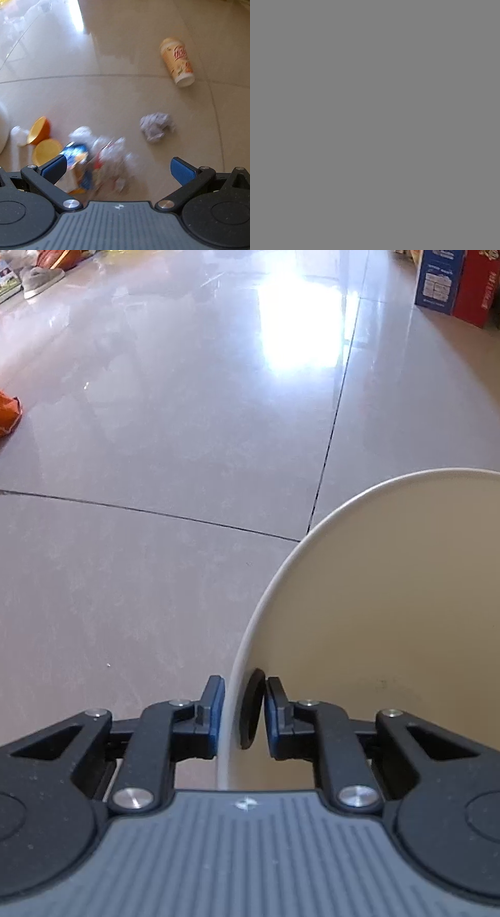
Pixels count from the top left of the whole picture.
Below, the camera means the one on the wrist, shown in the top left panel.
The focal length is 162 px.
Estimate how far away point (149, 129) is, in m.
0.362
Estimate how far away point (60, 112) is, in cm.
42.9
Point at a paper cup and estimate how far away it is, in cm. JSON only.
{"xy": [177, 61], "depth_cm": 41.3}
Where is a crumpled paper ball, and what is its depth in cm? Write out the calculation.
Pixel: (156, 126)
Edges: (150, 114), (163, 136)
Apparent span = √((163 − 150)² + (136 − 114)²) = 26 px
Physical span ≈ 6.0 cm
Distance = focal length × physical span / apparent span = 162 × 6.0 / 26 = 37.4 cm
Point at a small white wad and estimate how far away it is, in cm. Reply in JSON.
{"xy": [18, 135], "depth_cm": 36.3}
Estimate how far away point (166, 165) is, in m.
0.347
